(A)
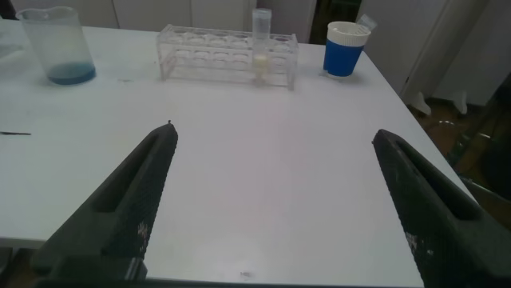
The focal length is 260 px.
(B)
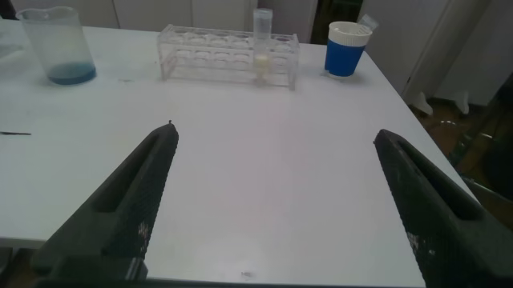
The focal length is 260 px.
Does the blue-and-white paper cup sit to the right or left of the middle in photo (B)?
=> right
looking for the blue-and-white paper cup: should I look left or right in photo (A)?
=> right
